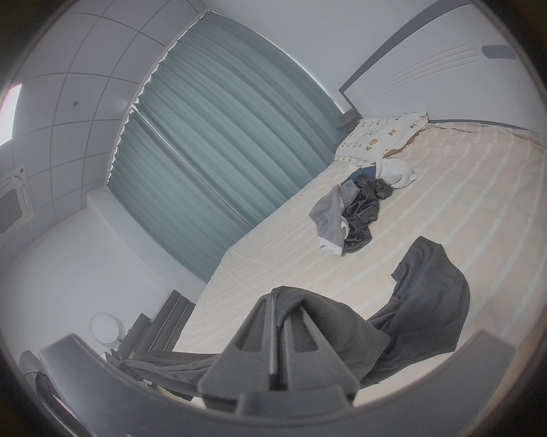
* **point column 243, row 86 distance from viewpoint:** 1.2 m.
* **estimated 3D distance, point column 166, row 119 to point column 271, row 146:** 1.4 m.
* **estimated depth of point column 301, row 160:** 1.6 m.
